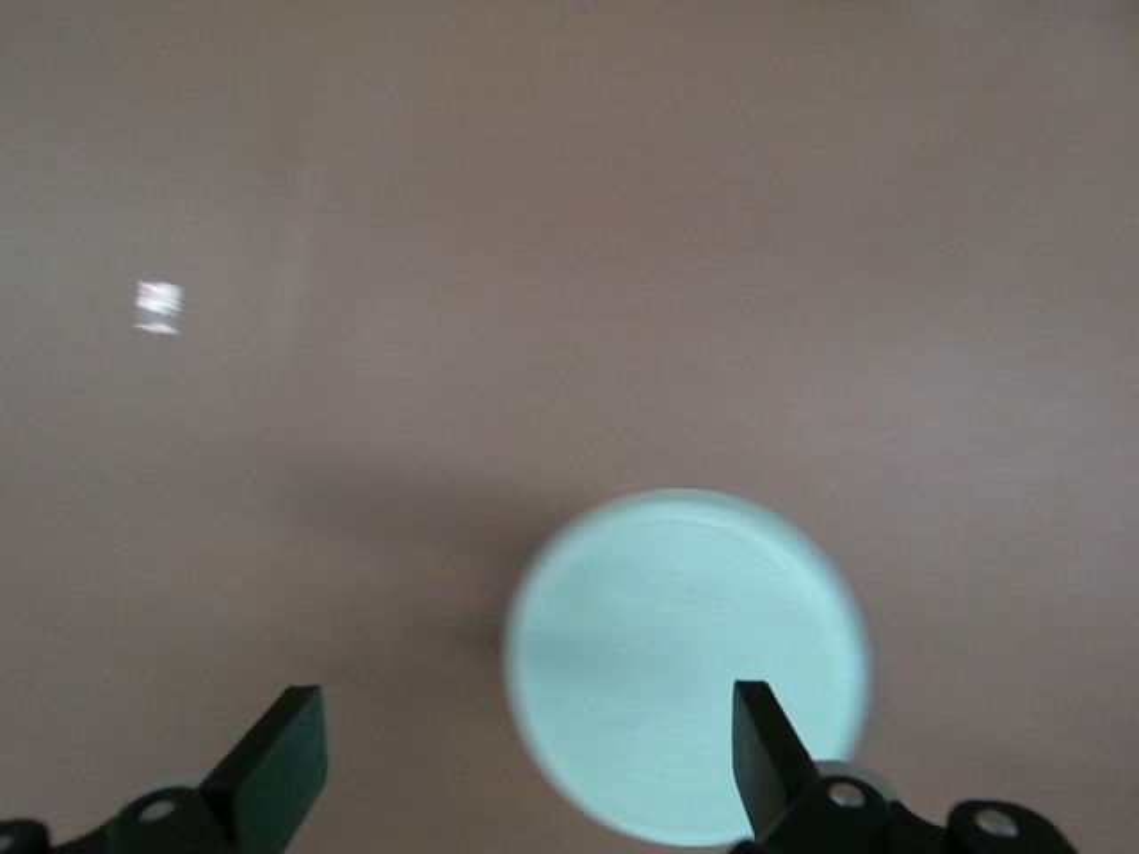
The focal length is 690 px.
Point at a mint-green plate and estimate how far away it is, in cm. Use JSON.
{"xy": [673, 595], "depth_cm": 33.7}
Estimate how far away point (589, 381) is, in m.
0.373
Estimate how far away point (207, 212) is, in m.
0.424
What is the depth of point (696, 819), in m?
0.334
